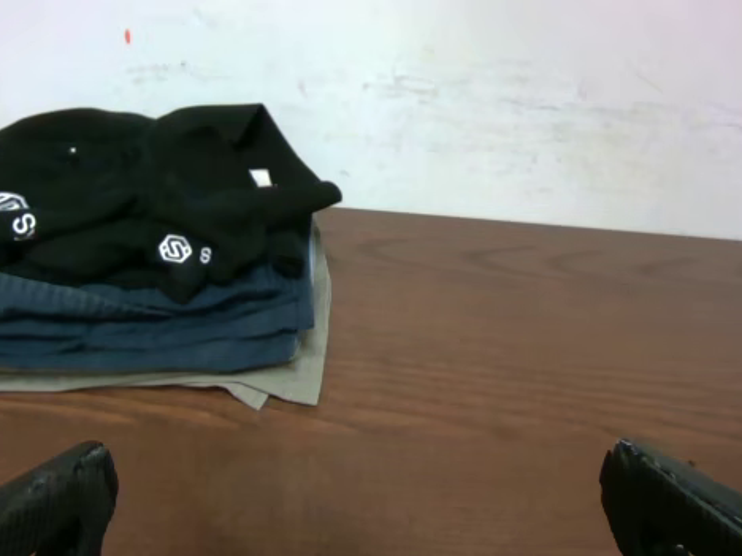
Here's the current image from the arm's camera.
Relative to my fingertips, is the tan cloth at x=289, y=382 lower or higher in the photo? Higher
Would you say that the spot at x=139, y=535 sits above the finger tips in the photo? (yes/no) No
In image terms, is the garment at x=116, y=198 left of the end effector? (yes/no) Yes
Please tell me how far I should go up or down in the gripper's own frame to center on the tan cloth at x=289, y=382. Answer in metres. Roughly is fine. Down: 0.14 metres
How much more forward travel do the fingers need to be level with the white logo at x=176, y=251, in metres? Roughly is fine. 0.22 metres
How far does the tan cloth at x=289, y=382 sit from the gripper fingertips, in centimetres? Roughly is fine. 25 centimetres
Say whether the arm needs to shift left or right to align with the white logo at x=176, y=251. Left
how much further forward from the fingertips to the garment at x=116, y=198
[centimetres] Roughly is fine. 23 centimetres
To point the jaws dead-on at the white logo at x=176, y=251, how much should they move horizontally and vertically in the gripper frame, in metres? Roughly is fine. Left: 0.11 metres, then down: 0.05 metres
